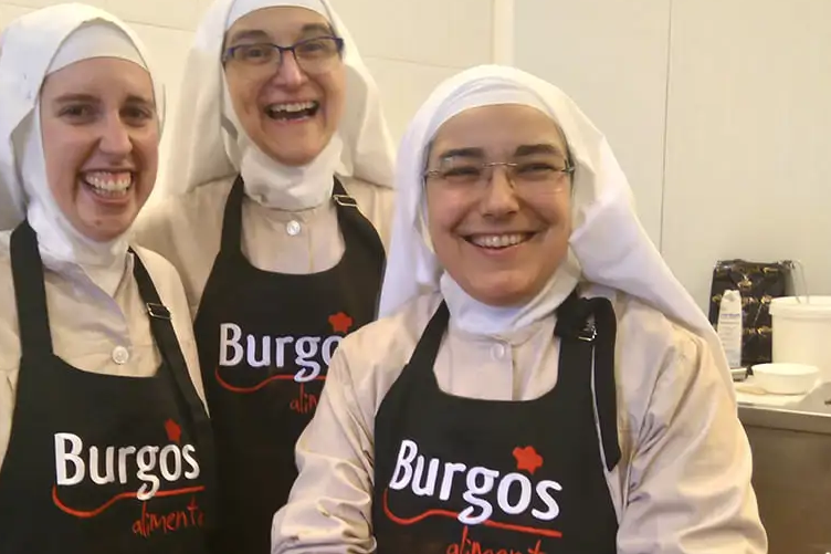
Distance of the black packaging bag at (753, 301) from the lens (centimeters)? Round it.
296 centimetres
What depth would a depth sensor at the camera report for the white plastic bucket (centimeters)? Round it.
279 centimetres
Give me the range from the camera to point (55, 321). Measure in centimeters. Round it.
167 centimetres
